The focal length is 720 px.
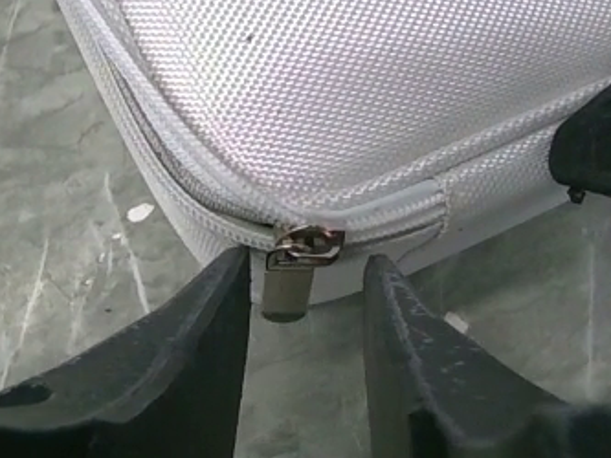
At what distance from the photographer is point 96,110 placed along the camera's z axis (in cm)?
23.3

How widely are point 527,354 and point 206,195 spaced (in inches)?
5.43

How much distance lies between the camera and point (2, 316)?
21.7cm

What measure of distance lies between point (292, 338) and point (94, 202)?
7.5 cm

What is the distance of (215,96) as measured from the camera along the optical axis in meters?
0.14

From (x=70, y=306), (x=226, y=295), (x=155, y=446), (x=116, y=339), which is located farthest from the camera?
(x=70, y=306)

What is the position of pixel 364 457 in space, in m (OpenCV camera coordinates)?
(0.018, 0.069, 0.220)

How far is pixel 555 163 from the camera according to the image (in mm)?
150

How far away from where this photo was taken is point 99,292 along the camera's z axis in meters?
0.22

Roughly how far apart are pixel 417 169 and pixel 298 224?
0.03 m

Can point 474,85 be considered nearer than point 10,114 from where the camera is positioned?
Yes

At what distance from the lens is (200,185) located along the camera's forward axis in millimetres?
140

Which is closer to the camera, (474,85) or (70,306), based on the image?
(474,85)

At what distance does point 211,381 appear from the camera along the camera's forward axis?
0.332 ft

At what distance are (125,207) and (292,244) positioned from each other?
0.10 m

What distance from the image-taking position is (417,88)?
146 millimetres

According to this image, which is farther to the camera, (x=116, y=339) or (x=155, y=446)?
(x=116, y=339)

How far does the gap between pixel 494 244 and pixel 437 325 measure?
5.63 inches

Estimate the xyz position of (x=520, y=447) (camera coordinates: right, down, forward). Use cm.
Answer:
(1.1, 1.1, 3.6)

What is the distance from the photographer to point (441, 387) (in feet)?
0.27

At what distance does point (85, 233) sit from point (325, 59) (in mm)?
115

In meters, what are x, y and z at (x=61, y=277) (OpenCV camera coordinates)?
(-0.074, 0.014, 0.221)

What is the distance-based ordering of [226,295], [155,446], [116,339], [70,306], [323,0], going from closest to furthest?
[155,446], [116,339], [226,295], [323,0], [70,306]
